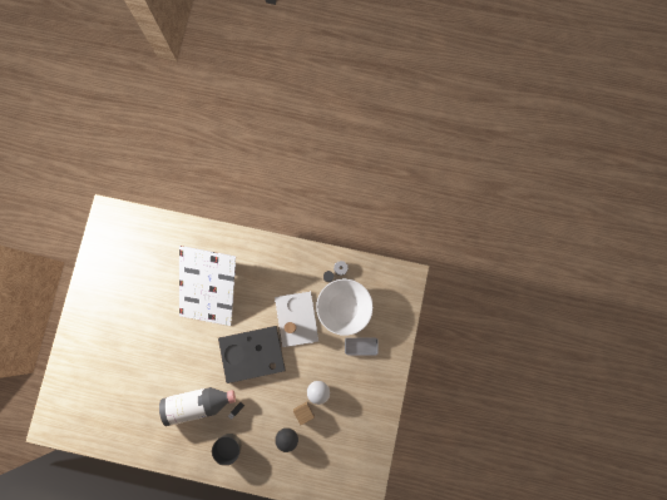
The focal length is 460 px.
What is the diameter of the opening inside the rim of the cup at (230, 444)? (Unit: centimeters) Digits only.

6.5

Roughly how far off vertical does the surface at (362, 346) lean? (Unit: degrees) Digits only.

90

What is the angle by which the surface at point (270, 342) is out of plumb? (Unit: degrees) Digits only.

90

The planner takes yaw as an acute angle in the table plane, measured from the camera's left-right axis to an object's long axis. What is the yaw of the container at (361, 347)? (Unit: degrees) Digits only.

0

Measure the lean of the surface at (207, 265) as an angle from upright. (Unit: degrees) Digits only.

54

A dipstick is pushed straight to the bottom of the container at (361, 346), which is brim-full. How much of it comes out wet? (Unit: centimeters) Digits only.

1.6

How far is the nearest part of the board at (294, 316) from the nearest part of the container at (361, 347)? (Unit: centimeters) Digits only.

6.6

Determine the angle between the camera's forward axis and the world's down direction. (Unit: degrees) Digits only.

10

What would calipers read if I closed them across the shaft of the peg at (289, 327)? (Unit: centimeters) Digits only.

2.7

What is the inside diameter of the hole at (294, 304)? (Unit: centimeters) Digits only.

3.8

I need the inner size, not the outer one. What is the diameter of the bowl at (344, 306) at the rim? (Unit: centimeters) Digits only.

13.3

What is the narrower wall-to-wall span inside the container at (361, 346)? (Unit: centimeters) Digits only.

3.9

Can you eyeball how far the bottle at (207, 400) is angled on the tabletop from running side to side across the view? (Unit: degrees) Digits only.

13

